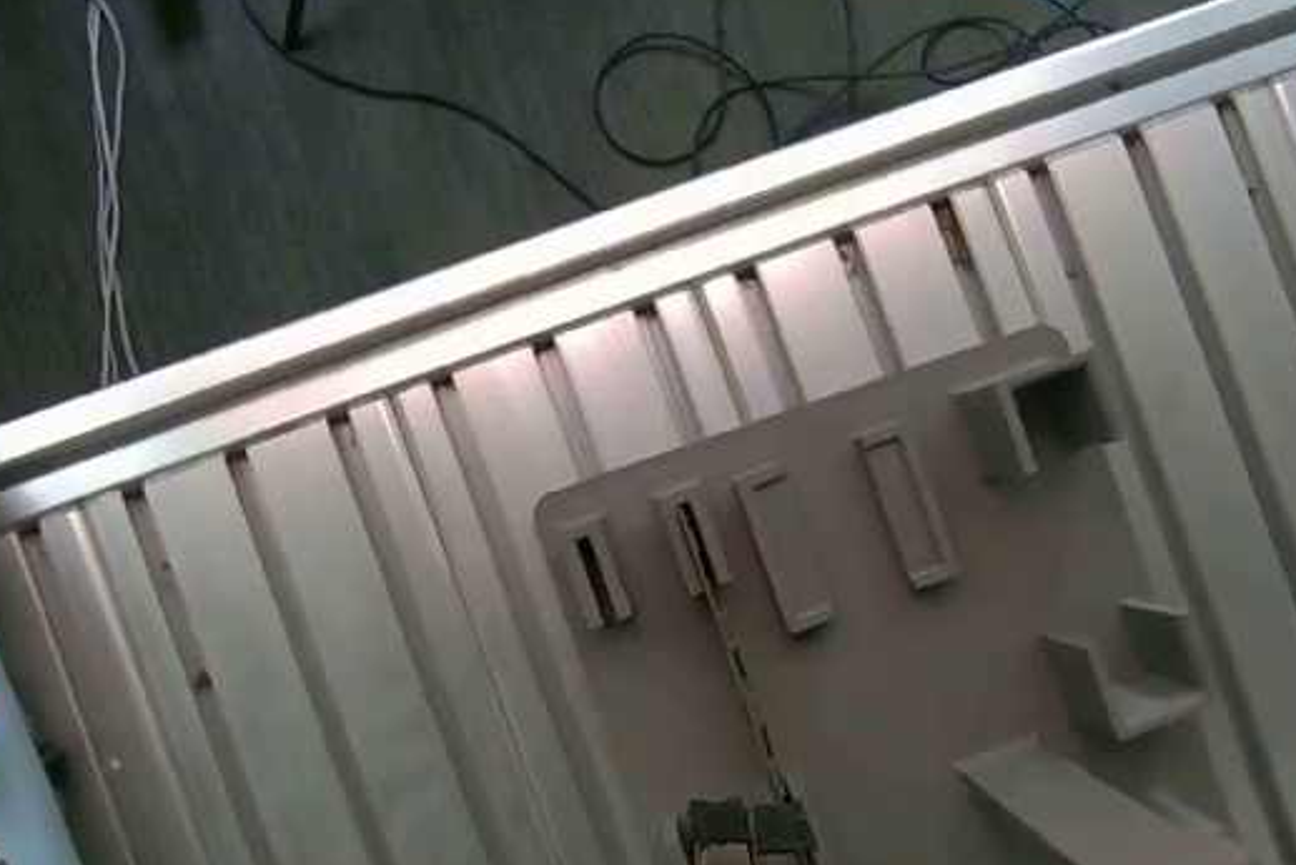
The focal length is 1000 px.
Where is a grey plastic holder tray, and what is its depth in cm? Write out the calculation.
Position in the image: (973, 683)
Endpoints: (656, 820), (1195, 636)
Apparent size = sqrt((1195 - 656)**2 + (820 - 636)**2) = 570 px
Real size ~ 19.6 cm
Distance = focal length * real size / apparent size = 1000 * 19.6 / 570 = 34.4 cm
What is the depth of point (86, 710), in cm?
36.0
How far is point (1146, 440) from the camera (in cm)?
37.7
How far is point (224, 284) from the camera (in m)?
1.194
